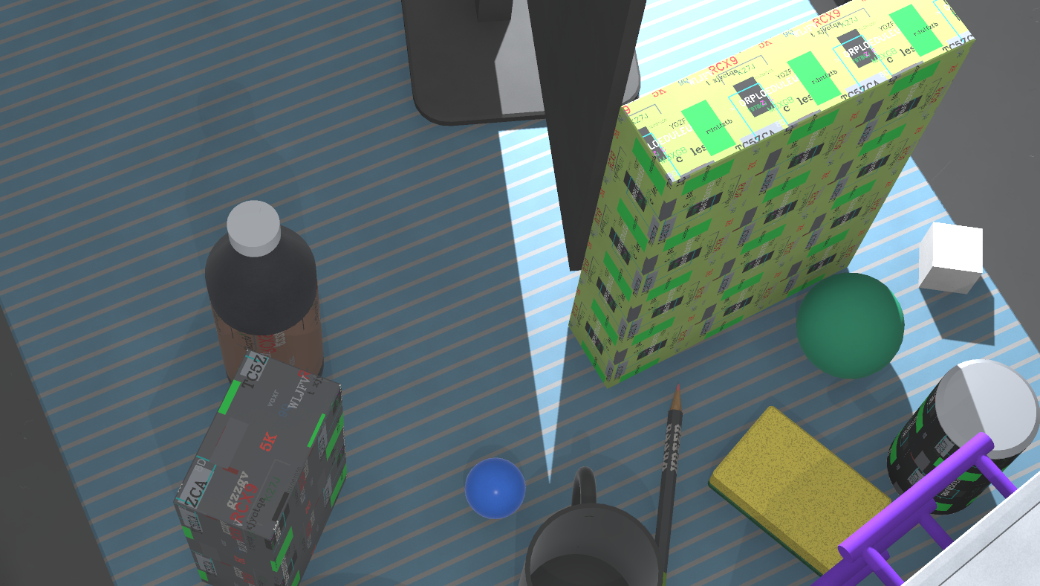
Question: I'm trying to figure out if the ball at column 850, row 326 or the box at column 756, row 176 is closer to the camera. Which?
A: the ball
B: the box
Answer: B

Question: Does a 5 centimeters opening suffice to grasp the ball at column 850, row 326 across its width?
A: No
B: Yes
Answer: A

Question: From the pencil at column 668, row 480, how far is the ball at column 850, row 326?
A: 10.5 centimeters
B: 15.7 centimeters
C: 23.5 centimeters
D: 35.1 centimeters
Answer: B

